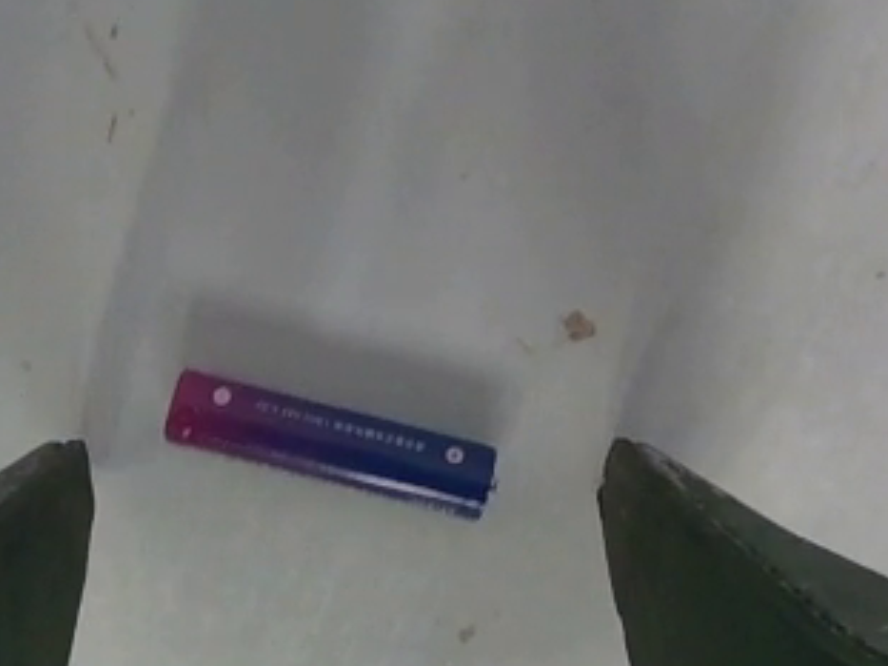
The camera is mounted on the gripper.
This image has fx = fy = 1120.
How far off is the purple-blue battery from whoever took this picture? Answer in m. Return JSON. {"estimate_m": 0.148}
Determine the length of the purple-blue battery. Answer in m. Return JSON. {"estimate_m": 0.043}
